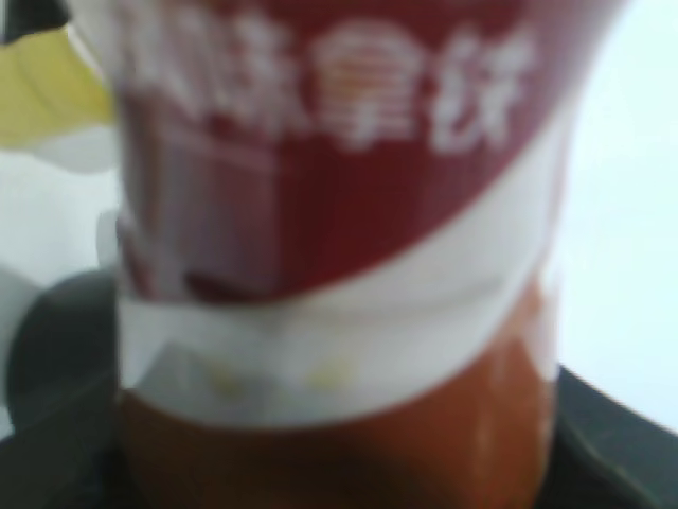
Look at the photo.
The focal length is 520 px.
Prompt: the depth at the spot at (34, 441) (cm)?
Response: 6.9

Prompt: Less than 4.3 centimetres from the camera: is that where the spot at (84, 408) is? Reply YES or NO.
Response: NO.

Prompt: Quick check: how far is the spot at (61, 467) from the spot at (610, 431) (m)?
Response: 0.071

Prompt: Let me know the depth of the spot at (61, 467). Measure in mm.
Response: 63

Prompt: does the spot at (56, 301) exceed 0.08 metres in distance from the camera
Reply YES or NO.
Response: YES.

